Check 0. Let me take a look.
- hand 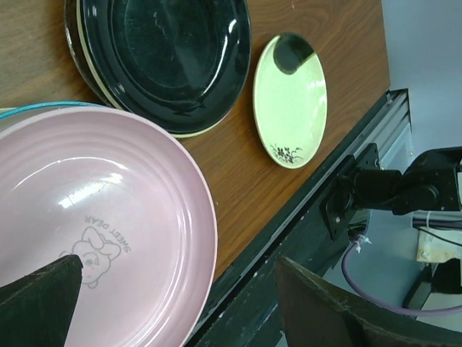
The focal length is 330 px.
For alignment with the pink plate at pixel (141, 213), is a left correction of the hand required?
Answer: yep
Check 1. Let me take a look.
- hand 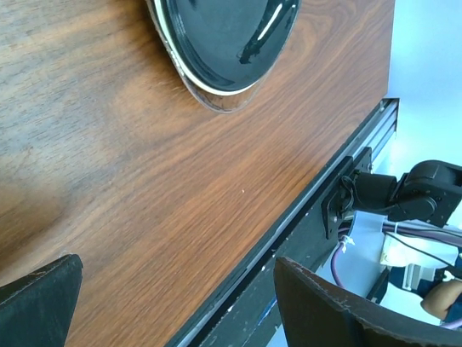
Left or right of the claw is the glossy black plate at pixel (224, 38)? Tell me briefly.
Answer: The glossy black plate at pixel (224, 38)? right.
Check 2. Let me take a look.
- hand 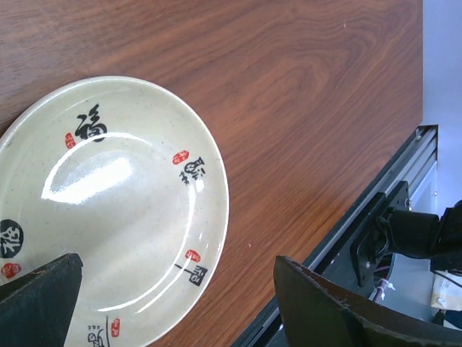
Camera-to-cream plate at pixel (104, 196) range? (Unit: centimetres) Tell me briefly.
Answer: 18 cm from the camera.
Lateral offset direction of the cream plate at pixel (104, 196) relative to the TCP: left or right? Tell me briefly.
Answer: Should be left.
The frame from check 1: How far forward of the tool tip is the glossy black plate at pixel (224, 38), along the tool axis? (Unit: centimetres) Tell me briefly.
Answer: 15 cm.
